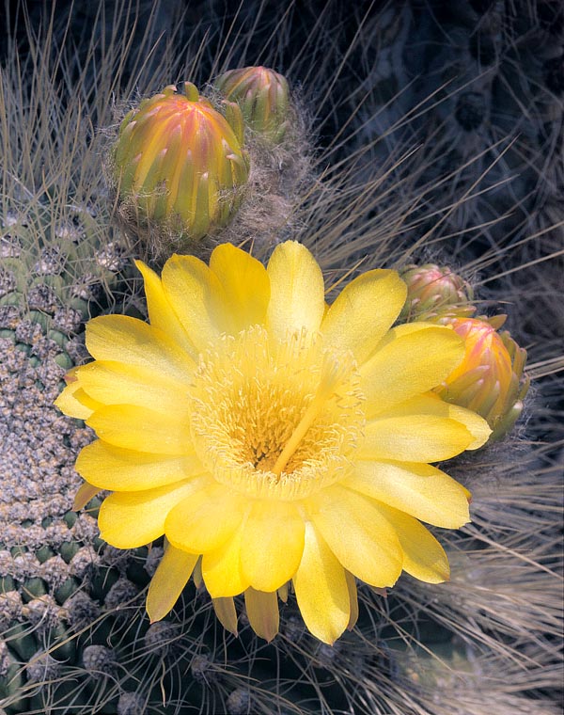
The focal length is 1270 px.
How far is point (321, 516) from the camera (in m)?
0.211
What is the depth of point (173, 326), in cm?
22.3
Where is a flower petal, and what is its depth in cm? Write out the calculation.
Position in the image: (133, 468)
Edges: (76, 465), (203, 471)
Span in pixels = √((203 − 76)² + (471 − 465)²) = 127 px
Physical span ≈ 2.1 cm
Depth = focal length × physical span / span in pixels = 1270 × 2.1 / 127 = 21.0 cm
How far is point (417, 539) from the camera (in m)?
0.209
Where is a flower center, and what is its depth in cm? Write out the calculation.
Position in the image: (275, 414)
Edges: (193, 388), (358, 438)
Span in pixels = √((358 − 193)² + (438 − 388)²) = 172 px
Physical span ≈ 3.1 cm
Depth = focal length × physical span / span in pixels = 1270 × 3.1 / 172 = 22.9 cm
